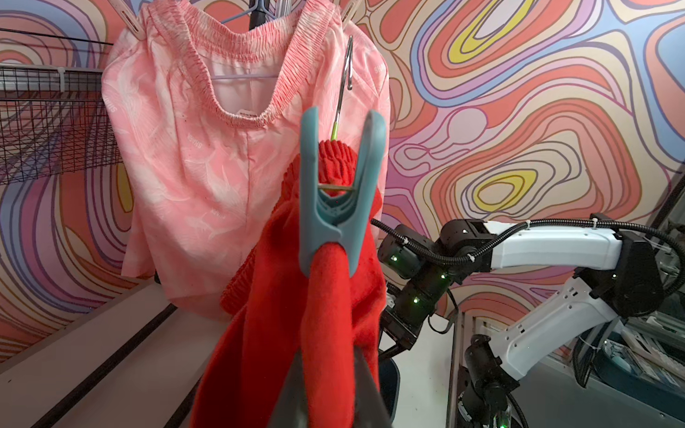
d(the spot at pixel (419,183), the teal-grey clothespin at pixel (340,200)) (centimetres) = 80.8
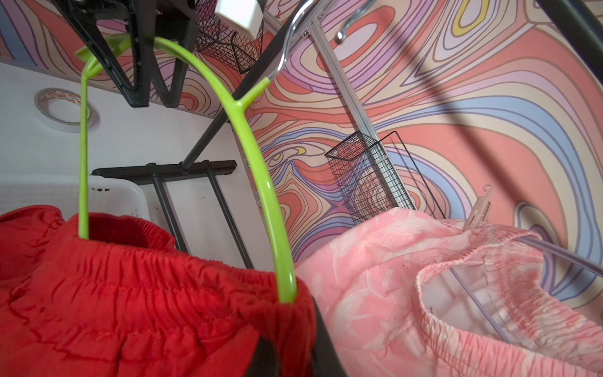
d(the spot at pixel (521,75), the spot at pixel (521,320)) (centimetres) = 46.0
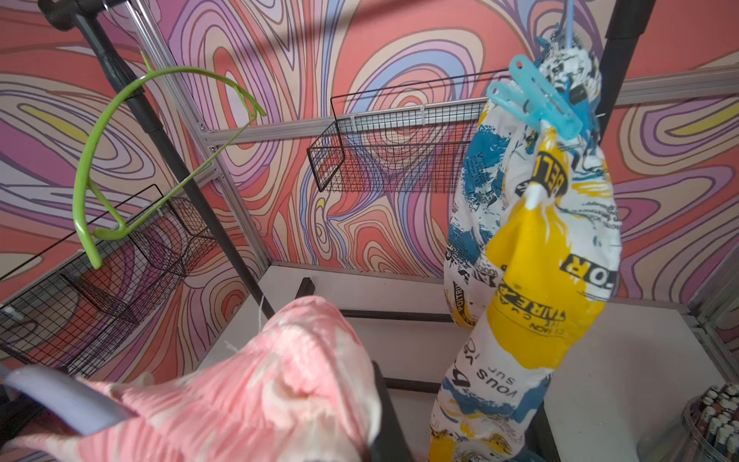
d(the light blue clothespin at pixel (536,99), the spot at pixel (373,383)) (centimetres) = 16.2
